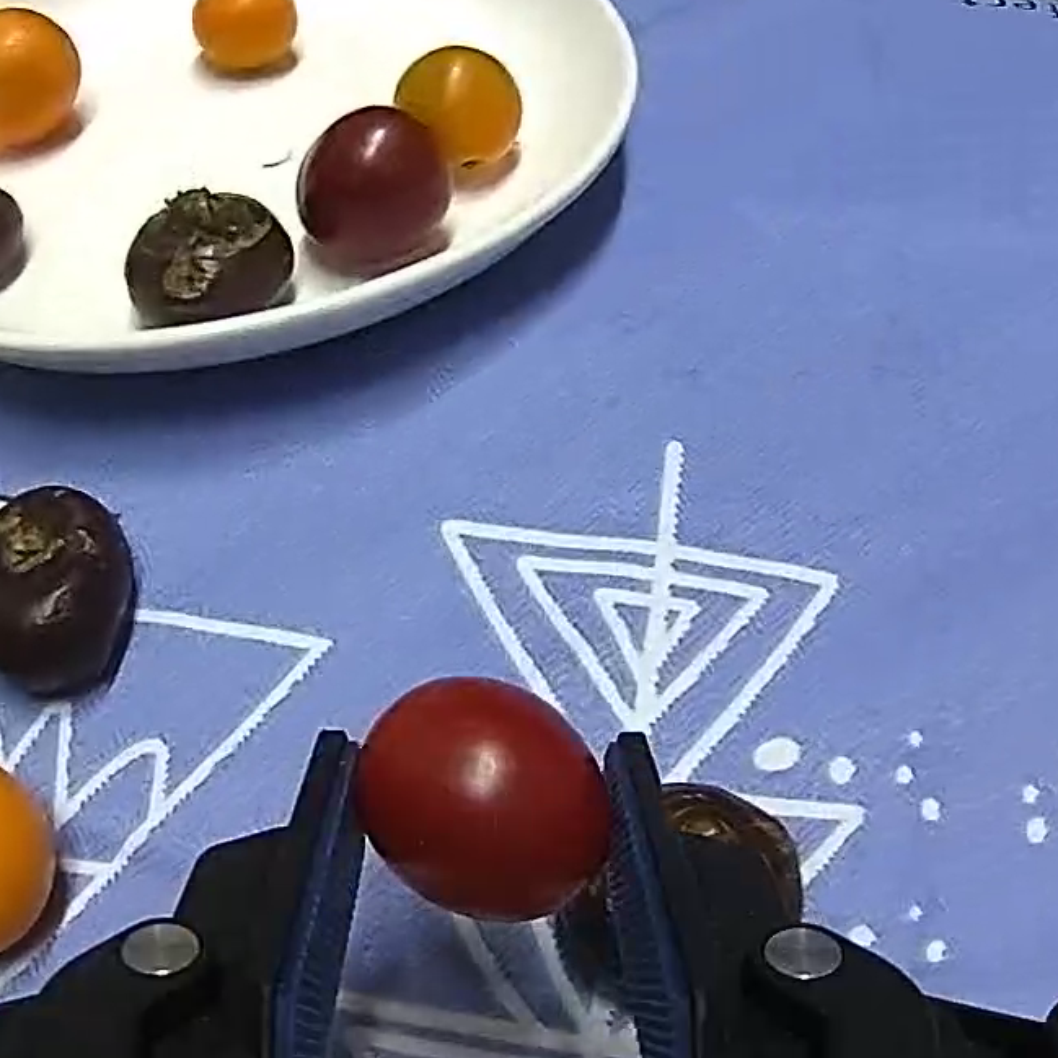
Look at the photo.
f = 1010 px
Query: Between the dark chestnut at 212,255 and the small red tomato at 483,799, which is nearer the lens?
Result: The small red tomato.
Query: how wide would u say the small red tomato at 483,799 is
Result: ~0.026 m.
